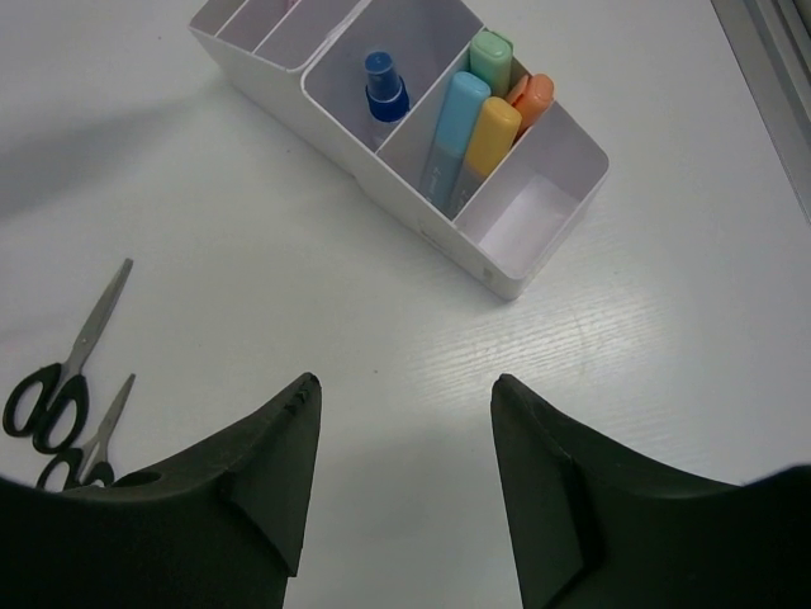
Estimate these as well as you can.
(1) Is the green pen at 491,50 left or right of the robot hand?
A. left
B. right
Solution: B
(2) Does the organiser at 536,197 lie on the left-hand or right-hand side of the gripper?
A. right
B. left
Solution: A
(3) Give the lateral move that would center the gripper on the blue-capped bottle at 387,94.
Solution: left: 1.0 cm
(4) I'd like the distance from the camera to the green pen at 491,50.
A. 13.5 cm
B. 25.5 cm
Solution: B
